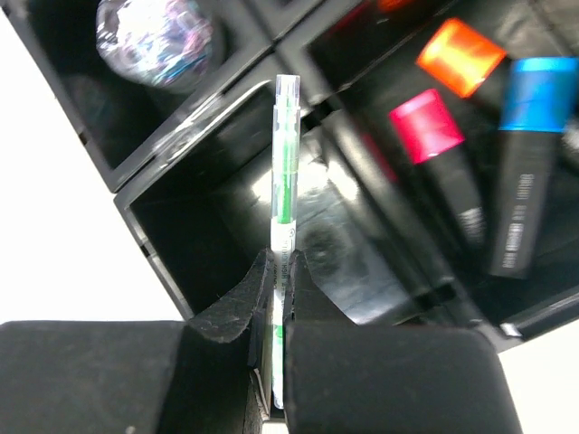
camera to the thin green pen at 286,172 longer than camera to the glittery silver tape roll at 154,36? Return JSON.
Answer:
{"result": false}
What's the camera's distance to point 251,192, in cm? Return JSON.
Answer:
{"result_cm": 24.8}
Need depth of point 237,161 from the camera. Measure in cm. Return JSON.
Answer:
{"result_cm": 22.8}
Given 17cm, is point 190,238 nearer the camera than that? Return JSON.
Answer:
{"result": false}
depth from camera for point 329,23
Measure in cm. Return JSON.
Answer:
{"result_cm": 14.1}
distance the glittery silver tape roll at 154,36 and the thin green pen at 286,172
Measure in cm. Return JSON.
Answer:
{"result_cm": 14.1}
